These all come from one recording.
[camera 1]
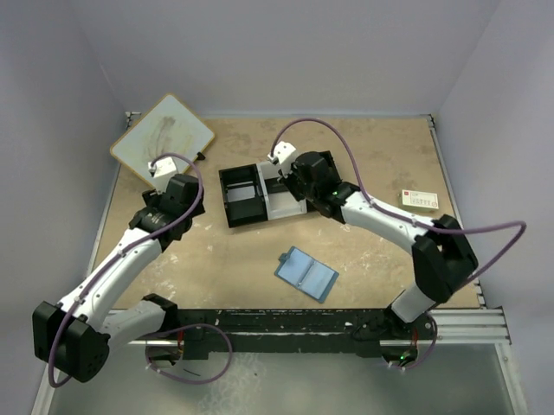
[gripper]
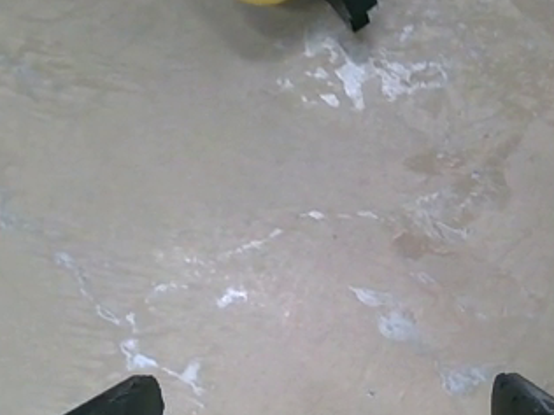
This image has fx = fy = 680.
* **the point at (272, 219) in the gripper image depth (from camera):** 30.5 cm
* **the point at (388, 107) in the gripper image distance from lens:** 30.8 cm
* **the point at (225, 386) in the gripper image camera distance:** 29.4 cm
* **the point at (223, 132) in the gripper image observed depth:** 31.5 cm
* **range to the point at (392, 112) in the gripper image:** 30.7 cm
